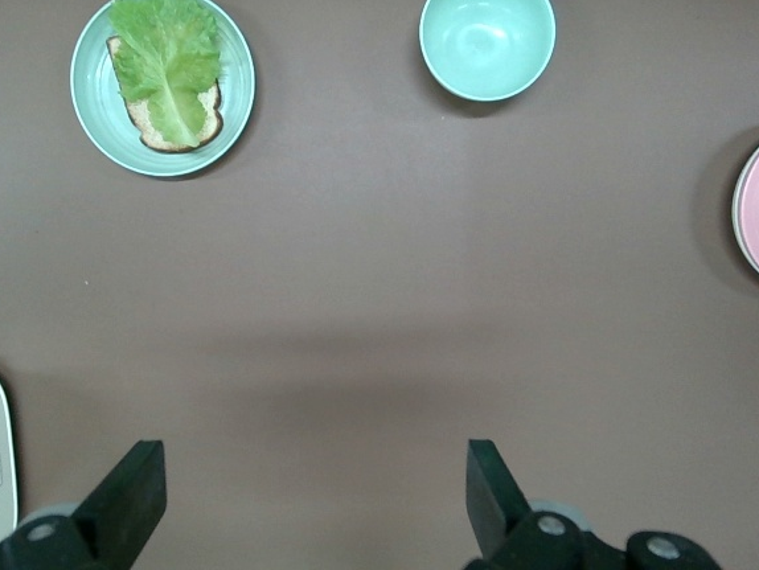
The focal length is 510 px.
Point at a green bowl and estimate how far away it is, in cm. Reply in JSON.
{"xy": [487, 27], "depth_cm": 54.6}
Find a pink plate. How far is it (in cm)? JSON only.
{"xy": [749, 187], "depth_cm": 54.6}
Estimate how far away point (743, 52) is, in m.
0.55
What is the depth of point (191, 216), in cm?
58.1
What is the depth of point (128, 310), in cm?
59.1
